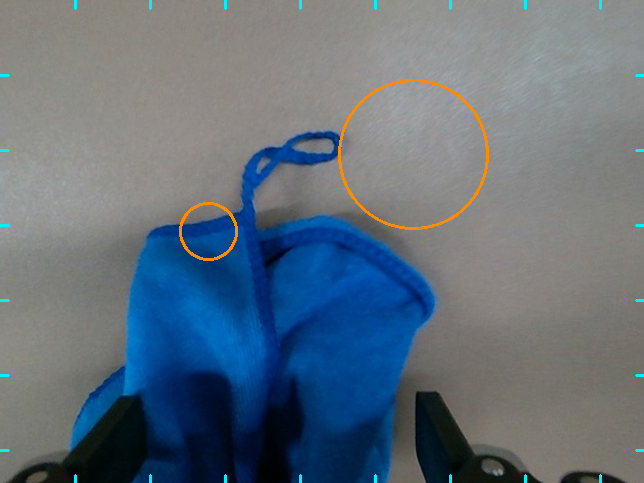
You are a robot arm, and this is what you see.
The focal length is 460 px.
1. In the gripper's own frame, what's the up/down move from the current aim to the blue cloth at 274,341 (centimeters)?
up: 2.8 cm
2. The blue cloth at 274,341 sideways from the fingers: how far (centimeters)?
left: 0.1 cm
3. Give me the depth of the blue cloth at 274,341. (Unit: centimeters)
14.4 cm
